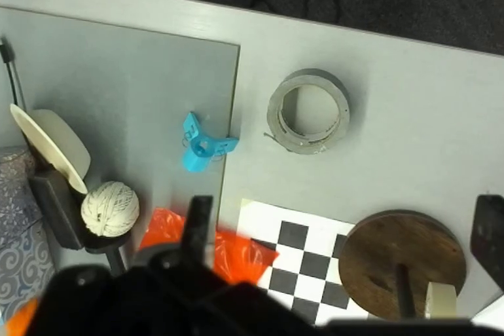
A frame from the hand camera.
Prompt: How wide does the grey tape roll measure?
[A] 0.055 m
[B] 0.103 m
Response: [B] 0.103 m

